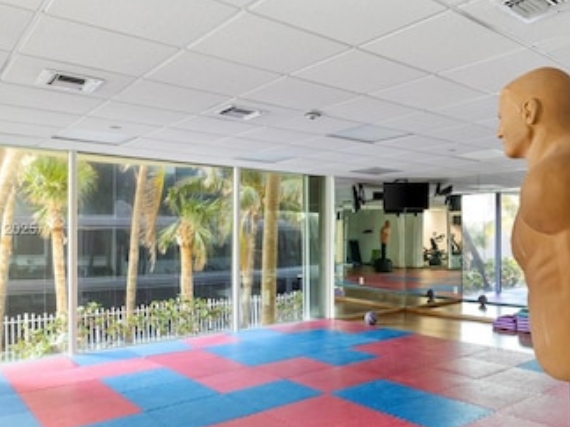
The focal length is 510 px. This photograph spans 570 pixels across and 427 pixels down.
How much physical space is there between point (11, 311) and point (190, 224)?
285 cm

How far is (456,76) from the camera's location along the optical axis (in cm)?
353

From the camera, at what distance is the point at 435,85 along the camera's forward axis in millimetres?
3764

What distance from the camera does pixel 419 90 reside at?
3.91 m

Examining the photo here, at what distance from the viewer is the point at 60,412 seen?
196 inches

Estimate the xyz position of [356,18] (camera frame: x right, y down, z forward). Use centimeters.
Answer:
(39, -101, 268)

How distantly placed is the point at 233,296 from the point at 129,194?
2.28 m

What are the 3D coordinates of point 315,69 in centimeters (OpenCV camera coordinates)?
(23, -97, 352)

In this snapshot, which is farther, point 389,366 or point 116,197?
point 116,197

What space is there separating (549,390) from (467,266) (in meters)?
6.41

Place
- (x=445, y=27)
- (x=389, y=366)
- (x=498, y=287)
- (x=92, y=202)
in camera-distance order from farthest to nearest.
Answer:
(x=498, y=287) > (x=92, y=202) > (x=389, y=366) > (x=445, y=27)

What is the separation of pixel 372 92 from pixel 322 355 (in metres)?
3.84

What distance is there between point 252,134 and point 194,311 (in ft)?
12.9

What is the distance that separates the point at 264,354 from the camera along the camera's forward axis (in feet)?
22.5

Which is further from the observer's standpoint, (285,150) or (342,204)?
(342,204)

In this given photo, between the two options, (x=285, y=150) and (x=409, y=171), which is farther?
(x=409, y=171)

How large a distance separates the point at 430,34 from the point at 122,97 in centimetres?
266

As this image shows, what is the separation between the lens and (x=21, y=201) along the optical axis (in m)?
7.39

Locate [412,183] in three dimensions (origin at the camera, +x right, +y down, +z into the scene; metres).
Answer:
(2.64, -0.61, 10.19)

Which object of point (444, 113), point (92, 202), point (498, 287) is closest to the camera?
point (444, 113)

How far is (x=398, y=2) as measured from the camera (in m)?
2.47

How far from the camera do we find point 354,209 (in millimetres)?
12349

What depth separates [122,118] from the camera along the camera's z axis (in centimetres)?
528
